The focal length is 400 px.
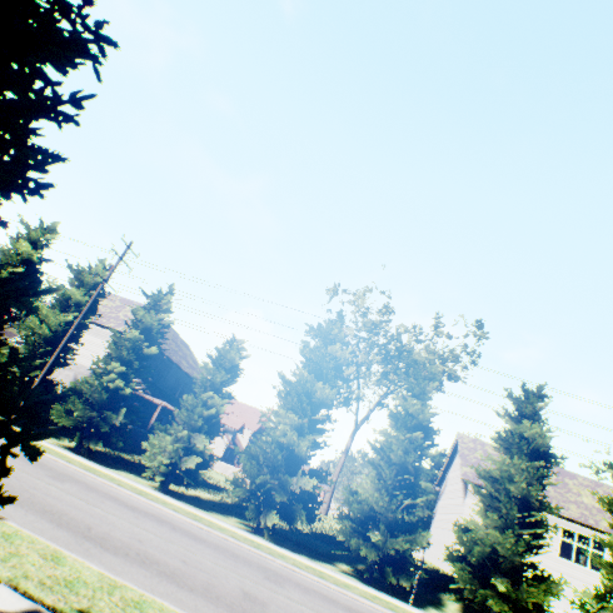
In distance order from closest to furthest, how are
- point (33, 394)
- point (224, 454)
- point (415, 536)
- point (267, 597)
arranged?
point (33, 394), point (267, 597), point (415, 536), point (224, 454)

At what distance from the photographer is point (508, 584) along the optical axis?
15550 millimetres

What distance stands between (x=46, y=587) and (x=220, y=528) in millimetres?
11495

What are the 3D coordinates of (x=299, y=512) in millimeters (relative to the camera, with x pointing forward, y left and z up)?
(18162, 304, -9629)

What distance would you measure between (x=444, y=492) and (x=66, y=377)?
107 ft

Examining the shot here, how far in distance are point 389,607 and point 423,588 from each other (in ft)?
25.8

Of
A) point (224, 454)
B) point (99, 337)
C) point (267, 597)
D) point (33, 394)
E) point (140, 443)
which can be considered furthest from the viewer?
point (224, 454)

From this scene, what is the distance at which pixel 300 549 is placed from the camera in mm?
19598

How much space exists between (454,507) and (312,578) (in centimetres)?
1987

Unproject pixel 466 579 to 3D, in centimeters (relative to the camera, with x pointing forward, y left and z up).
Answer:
(1656, -690, -1184)

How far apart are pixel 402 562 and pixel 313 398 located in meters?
8.67

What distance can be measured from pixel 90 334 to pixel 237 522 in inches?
812

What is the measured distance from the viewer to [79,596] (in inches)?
221

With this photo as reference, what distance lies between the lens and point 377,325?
38309mm

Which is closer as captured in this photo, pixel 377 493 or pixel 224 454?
pixel 377 493

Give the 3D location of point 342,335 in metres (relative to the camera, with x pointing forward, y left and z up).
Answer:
(22.74, -2.06, -1.75)

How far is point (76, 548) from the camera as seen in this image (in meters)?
7.77

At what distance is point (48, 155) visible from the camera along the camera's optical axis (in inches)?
124

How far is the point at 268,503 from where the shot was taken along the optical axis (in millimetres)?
18987

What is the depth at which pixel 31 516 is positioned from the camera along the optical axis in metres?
8.60

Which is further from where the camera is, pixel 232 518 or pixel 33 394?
pixel 232 518

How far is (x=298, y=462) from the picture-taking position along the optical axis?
64.9 ft

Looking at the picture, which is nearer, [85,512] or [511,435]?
[85,512]
